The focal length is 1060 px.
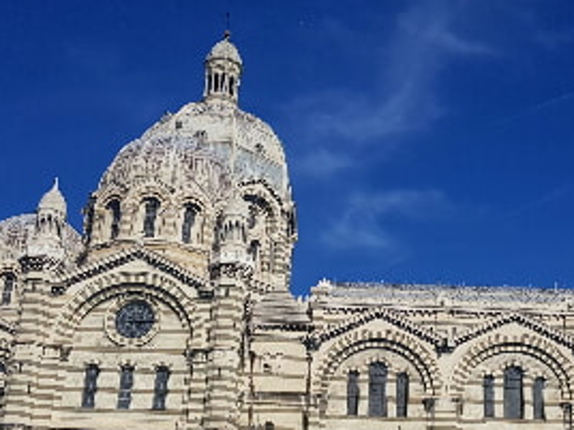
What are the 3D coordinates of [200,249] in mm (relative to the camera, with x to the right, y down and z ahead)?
(-4166, 1684, 51982)

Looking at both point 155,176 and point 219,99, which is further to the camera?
point 219,99

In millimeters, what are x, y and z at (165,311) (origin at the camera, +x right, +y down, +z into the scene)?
(-5042, 4058, 44952)

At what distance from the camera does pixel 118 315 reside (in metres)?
45.3

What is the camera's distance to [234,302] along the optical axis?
1735 inches

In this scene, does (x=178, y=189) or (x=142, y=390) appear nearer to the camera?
(x=142, y=390)

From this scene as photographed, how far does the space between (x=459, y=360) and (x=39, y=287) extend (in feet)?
59.5

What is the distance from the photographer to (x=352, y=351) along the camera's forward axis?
1848 inches

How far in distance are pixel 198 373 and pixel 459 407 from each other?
11507 millimetres

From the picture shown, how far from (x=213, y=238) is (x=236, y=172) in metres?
6.63

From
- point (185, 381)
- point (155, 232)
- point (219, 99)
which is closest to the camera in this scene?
point (185, 381)

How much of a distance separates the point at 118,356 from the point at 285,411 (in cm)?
760

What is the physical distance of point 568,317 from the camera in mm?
50396

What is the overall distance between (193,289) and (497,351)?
13.7 meters

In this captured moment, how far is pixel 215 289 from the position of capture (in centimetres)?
4446

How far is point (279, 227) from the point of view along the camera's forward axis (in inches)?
2324

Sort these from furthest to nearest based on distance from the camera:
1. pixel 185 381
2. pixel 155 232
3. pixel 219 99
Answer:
pixel 219 99 → pixel 155 232 → pixel 185 381

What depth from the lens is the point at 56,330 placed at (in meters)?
44.7

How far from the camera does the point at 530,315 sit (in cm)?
4979

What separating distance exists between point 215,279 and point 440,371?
10591 millimetres

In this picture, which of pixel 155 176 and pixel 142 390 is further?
pixel 155 176

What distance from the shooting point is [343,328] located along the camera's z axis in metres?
47.2

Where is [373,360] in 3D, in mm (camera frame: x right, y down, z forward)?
(3842, 6477, 46769)
